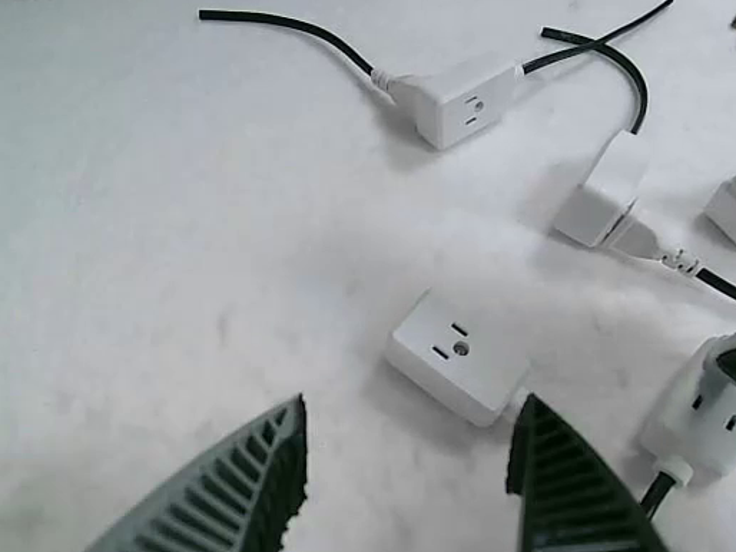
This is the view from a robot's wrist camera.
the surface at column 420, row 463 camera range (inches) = 8
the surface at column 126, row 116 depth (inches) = 12
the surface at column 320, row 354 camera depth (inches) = 9
